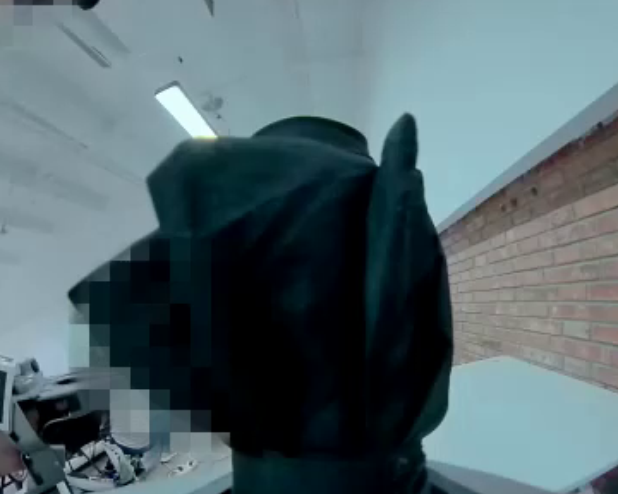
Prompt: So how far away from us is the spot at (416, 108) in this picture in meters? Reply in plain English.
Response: 1.28 m, roughly.

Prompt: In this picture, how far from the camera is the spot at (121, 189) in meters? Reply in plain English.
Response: It's 3.31 m away.

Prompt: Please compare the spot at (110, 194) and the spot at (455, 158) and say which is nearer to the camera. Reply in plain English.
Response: Should be the spot at (455, 158).

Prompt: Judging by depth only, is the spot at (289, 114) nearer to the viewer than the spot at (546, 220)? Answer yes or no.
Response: no

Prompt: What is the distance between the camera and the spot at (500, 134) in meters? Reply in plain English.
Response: 0.69 m, roughly.

